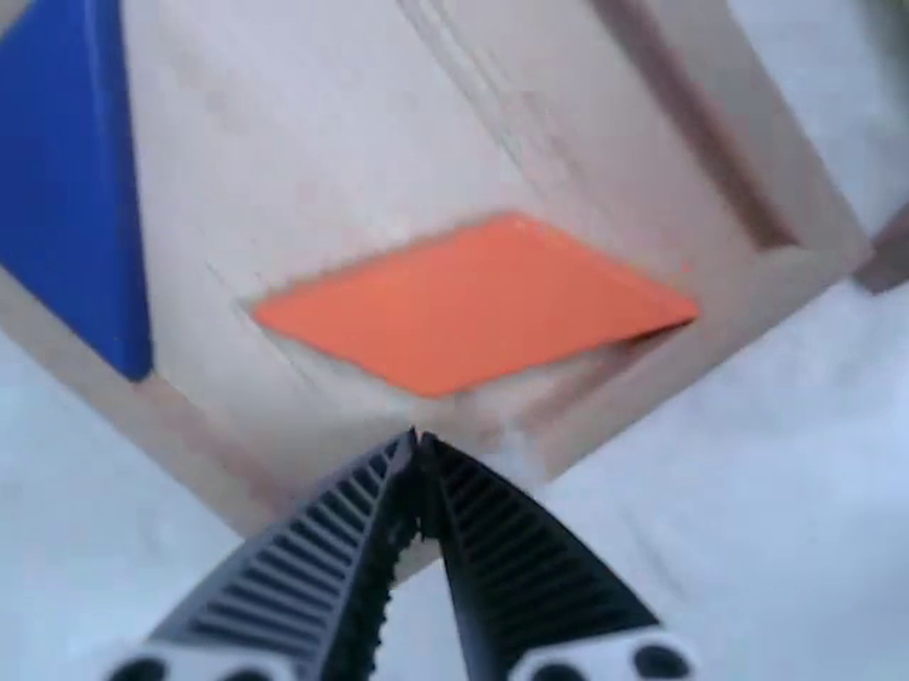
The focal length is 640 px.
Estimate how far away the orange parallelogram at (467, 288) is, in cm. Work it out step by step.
Actual span ≈ 3.0 cm
Endpoints: (450, 230), (495, 378)
Span in the image = √((495 − 450)² + (378 − 230)²) = 155 px
Depth = focal length × actual span / span in the image = 640 × 3.0 / 155 = 12.4 cm
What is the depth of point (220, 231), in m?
0.12
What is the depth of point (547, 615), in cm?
8.6
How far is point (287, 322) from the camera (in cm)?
12.2
